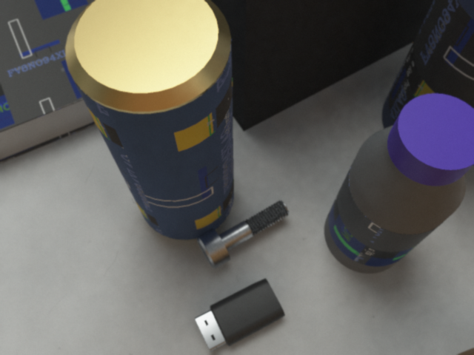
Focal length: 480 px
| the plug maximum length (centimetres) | 4.0 |
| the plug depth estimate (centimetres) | 23.4 |
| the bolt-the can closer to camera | can |
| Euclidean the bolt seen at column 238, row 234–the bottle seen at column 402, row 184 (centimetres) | 9.8 |
